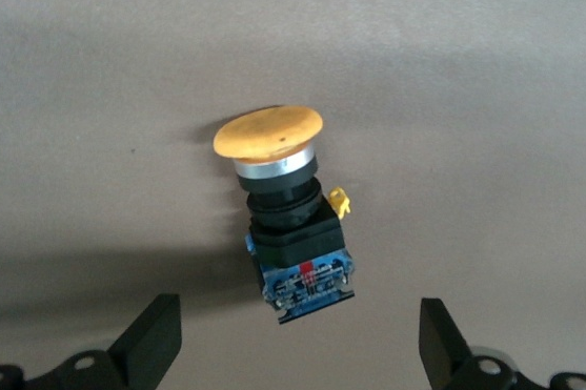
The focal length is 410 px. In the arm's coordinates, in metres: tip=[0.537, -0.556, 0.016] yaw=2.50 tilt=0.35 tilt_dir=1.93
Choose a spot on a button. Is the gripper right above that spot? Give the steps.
Button: at (286, 214)
Where the gripper would land: (300, 320)
Error right in the picture ~ -0.004 m
Error up in the picture ~ 0.049 m
Picture right, in the arm's axes = (cos(yaw), sin(yaw)) = (cos(2.50), sin(2.50)) = (-0.801, 0.598)
Picture up, in the arm's axes = (-sin(yaw), cos(yaw)) = (-0.598, -0.801)
Move = error right * picture right + error up * picture up = -0.004 * (-0.801, 0.598) + 0.049 * (-0.598, -0.801) = (-0.026, -0.042) m
Goal = tip + move = (0.537, -0.556) + (-0.026, -0.042) = (0.511, -0.598) m
Distance to move = sqrt((-0.026)**2 + (-0.042)**2) = 0.049 m
Lined up (within 0.02 m)? 0.049 >= 0.02, so no
